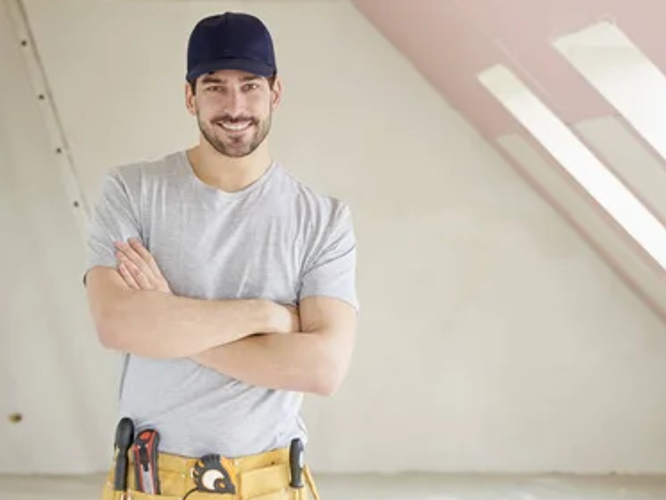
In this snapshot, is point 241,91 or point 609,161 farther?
point 609,161

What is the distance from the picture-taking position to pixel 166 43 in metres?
5.96

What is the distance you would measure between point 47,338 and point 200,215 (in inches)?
162

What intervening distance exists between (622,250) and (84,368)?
2.77 meters

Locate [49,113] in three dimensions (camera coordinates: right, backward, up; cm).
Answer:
(-143, -577, 69)

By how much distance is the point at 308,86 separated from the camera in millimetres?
6056

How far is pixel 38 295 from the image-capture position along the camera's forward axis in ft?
19.6

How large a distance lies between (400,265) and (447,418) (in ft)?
2.79

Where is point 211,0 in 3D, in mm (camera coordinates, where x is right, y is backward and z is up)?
(-627, -5966, 1288)

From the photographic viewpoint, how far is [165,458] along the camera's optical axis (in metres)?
2.04

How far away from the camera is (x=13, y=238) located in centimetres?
594

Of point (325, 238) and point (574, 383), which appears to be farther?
point (574, 383)

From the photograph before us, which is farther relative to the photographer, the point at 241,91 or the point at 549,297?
the point at 549,297

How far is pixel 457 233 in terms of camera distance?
20.3 ft

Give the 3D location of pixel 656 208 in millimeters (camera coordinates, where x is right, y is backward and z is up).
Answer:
(1234, -4538, 161)

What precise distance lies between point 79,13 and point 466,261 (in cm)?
240

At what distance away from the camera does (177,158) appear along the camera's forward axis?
2.17 metres

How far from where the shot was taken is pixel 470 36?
190 inches

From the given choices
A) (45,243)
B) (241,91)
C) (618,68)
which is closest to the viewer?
(241,91)

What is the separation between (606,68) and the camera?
13.2 feet

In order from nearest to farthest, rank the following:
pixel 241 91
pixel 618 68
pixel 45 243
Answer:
pixel 241 91 < pixel 618 68 < pixel 45 243

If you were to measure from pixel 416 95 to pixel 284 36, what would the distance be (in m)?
0.76

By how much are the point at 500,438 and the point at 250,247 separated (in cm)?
438
